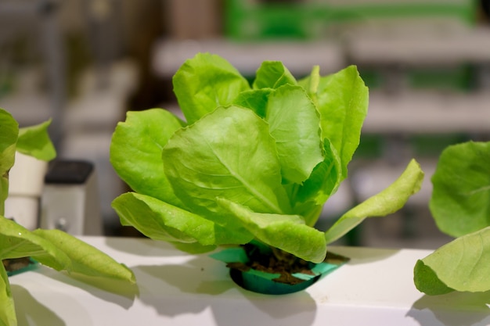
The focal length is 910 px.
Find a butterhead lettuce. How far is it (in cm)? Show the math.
Position in the image: (246, 159)
Endpoints: (115, 168), (413, 161)
Size in pixels = √((413 - 115)² + (168 - 161)²) = 298 px
Actual size ≈ 17.0 cm
Distance = focal length · actual size / size in pixels = 910 · 17.0 / 298 = 51.9 cm
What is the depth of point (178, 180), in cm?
51.2
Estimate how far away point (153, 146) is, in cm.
54.2
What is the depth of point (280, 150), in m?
0.520
